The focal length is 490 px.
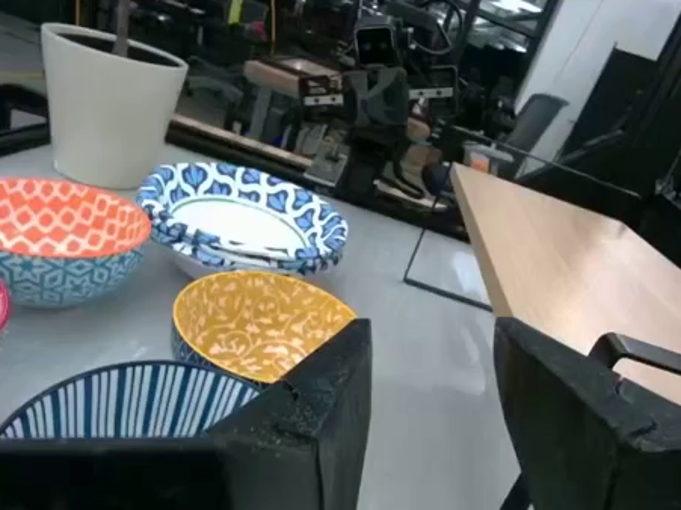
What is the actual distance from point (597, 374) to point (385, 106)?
1.771ft

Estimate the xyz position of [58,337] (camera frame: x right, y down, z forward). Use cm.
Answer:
(-18.1, 5.3, 33.2)

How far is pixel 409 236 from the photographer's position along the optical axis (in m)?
0.732

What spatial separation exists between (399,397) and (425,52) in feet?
1.469

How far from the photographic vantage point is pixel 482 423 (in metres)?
0.388

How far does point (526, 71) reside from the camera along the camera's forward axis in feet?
9.926

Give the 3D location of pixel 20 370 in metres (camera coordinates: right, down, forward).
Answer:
(-0.184, 0.067, 0.300)

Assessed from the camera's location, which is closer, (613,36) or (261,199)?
(261,199)

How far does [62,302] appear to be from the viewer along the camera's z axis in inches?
12.84

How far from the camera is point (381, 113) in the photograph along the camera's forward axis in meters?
0.576

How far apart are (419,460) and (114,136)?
1.412 ft

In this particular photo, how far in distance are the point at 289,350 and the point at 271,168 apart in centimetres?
46.2

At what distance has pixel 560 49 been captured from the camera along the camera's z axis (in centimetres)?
295.4

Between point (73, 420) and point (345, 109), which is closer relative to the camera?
point (73, 420)

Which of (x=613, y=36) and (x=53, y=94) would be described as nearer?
(x=53, y=94)

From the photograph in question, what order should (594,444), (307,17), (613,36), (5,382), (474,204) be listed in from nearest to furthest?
1. (594,444)
2. (5,382)
3. (474,204)
4. (613,36)
5. (307,17)

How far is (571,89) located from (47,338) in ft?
11.003

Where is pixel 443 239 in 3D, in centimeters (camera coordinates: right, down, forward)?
(16.3, -2.5, 76.2)

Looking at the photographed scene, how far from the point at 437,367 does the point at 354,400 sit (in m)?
0.378

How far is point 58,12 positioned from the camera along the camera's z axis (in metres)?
3.501

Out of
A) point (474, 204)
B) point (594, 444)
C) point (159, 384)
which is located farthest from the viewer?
point (474, 204)

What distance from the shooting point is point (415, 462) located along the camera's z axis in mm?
333

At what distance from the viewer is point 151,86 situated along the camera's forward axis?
0.504m
